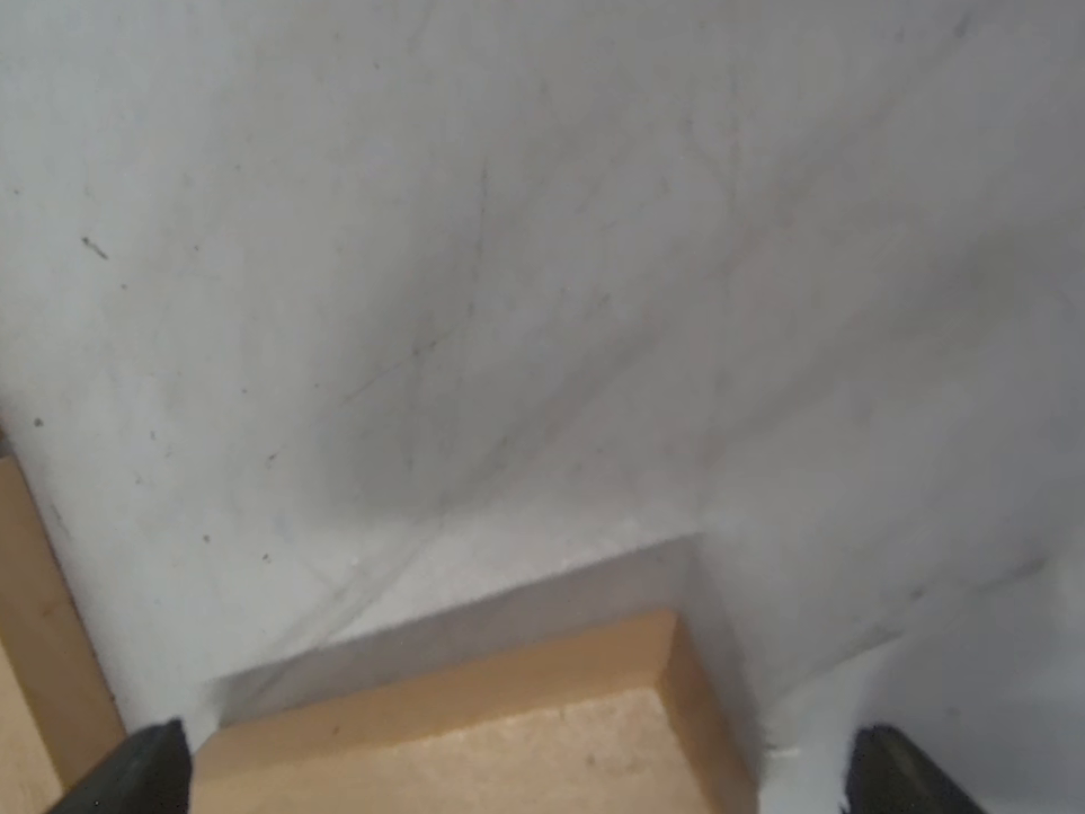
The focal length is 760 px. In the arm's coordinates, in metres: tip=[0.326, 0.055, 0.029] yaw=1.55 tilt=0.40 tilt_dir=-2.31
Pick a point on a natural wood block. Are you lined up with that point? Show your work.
Natural wood block: pixel (526, 784)
Spot straight below the gripper: (526, 759)
Error right in the image: about 0.000 m
Error up in the image: about -0.004 m
Image right, in the arm's axes = (cos(yaw), sin(yaw)) = (cos(1.55), sin(1.55)) = (0.021, 1.000)
Image up, in the arm's axes = (-sin(yaw), cos(yaw)) = (-1.000, 0.021)
Move = error right * image right + error up * image up = 0.000 * (0.021, 1.000) + (-0.004) * (-1.000, 0.021) = (0.004, 0.000) m
Goal = tip + move = (0.326, 0.055) + (0.004, 0.000) = (0.330, 0.055) m
Length of the move = sqrt(0.004^2 + 0.000^2) = 0.004 m
Lined up (within 0.02 m)? 0.004 < 0.02, so yes
